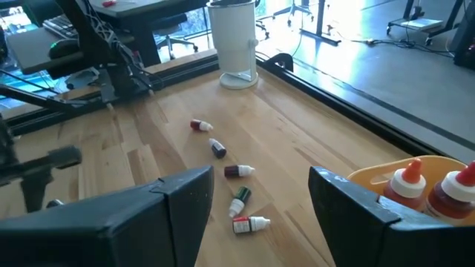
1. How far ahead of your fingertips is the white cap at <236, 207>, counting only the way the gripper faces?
17.8 cm.
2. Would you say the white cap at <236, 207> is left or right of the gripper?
Left.
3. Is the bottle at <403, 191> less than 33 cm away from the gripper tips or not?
Yes.
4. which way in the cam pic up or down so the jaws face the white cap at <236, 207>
Down.
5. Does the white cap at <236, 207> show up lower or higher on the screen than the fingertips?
Lower.
